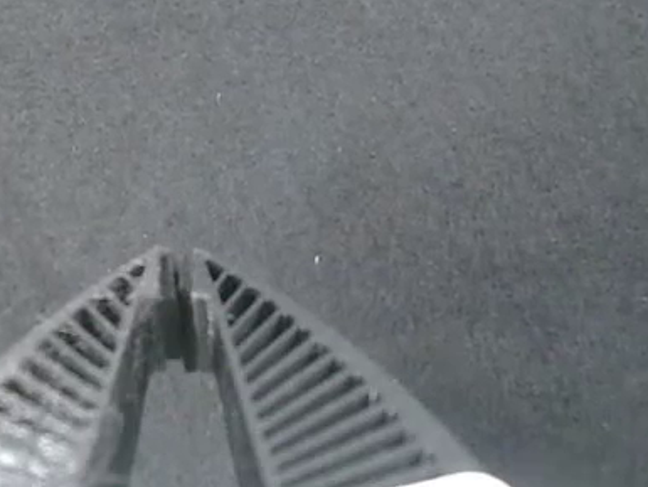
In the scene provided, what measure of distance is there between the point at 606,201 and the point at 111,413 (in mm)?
124

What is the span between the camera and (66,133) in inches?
7.33

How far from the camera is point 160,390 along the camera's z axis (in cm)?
17.1

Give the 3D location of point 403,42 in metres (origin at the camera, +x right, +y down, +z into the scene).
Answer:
(0.020, -0.049, 0.188)

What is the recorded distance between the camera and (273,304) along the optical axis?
11.6 centimetres

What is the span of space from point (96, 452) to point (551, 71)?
0.460 feet

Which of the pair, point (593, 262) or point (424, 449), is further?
point (593, 262)

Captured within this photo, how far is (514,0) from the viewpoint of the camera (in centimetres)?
19.0

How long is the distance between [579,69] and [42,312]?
138mm

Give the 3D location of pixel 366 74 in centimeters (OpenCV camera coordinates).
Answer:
(1.0, -4.1, 18.7)

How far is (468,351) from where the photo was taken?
171 mm

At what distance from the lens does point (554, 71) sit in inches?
7.28

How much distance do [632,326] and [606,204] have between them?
0.026 m

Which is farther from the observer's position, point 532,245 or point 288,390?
point 532,245

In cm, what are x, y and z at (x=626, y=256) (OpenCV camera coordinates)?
(6.4, 0.2, 17.4)

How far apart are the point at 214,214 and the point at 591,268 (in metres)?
0.084

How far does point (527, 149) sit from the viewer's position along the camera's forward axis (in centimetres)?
18.1

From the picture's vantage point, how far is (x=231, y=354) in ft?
0.354

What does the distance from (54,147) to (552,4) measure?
12.8cm

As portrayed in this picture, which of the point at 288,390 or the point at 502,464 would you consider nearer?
the point at 288,390

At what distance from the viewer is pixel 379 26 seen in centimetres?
19.0
